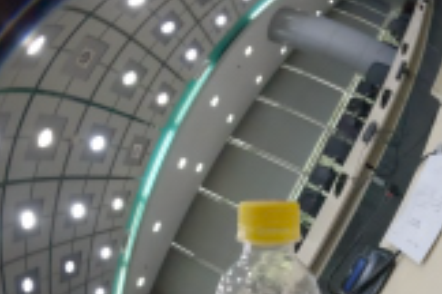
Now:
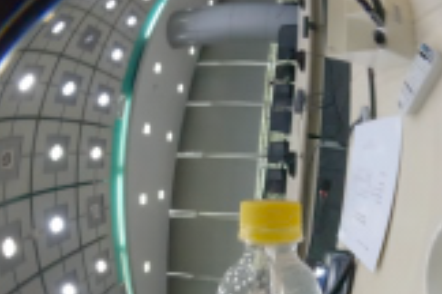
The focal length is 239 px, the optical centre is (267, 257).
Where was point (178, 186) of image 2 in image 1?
[217, 167]
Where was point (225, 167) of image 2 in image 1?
[267, 169]
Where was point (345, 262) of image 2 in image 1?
[384, 260]
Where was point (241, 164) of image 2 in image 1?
[283, 173]
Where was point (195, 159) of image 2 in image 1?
[242, 149]
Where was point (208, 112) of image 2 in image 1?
[273, 113]
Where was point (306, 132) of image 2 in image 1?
[366, 160]
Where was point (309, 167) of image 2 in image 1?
[356, 192]
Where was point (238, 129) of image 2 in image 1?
[294, 140]
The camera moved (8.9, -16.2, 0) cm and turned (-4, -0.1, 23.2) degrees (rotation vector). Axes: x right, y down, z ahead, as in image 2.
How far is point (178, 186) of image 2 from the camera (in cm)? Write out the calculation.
Match in image 1: (217, 167)
Lens distortion: too large to triangulate
Depth by eye ≈ 498.4 cm
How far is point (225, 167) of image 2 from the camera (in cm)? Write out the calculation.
Match in image 1: (267, 169)
Lens distortion: too large to triangulate
Depth by eye ≈ 496.3 cm
